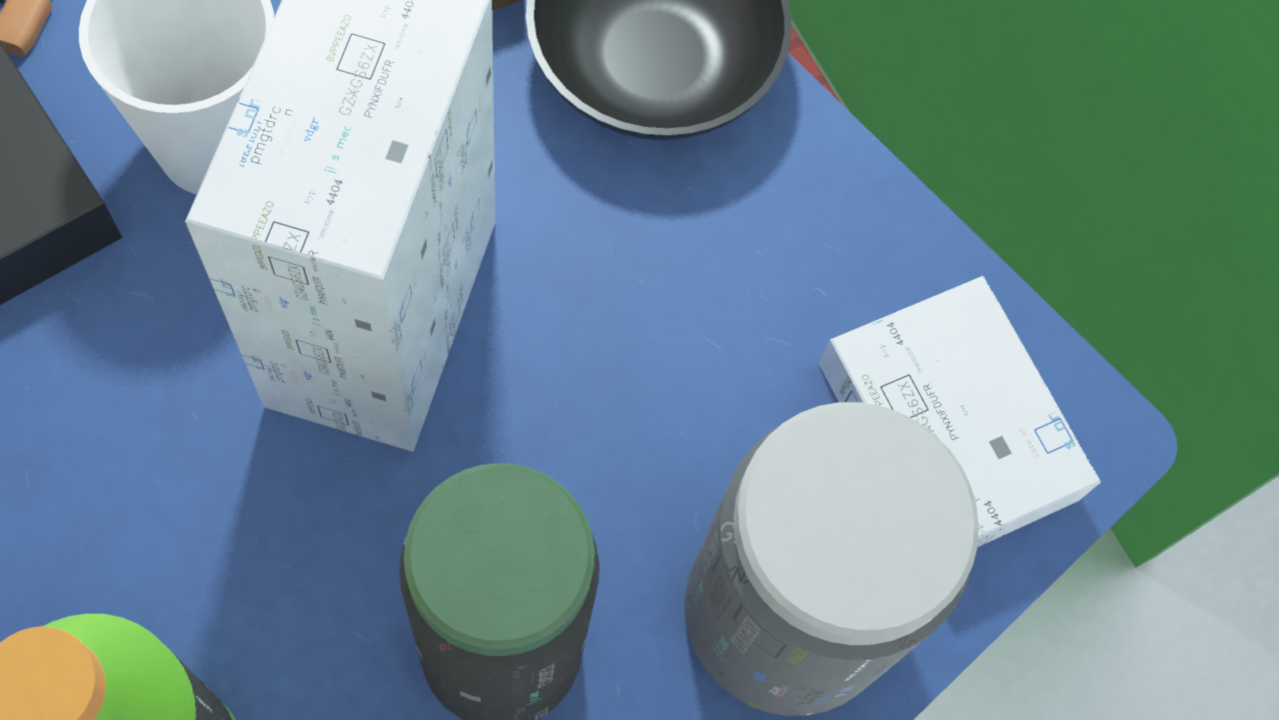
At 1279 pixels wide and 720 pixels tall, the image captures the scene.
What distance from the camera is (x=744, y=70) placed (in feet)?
2.29

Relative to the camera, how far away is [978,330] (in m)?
0.65

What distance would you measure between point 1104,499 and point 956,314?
0.10 m

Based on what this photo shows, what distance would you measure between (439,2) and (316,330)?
0.374 feet

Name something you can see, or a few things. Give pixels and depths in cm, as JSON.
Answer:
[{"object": "box", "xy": [354, 206], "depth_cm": 48.9}, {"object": "bowl", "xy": [660, 60], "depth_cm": 70.4}]

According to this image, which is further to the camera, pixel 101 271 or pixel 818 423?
pixel 101 271

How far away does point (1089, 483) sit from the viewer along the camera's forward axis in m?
0.62

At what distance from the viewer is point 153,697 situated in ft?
1.54

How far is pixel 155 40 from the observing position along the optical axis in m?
0.64

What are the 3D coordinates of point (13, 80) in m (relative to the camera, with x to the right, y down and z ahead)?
(-0.247, -0.110, 0.645)

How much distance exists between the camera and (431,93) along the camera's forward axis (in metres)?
0.50

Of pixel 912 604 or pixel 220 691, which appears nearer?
pixel 912 604

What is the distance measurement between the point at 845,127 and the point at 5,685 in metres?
0.42

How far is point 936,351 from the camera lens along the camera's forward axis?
640mm

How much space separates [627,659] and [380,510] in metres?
0.11

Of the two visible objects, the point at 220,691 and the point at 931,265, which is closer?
the point at 220,691

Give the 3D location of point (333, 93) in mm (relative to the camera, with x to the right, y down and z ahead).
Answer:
(-94, -82, 502)

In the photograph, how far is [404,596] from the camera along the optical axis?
48.9 cm
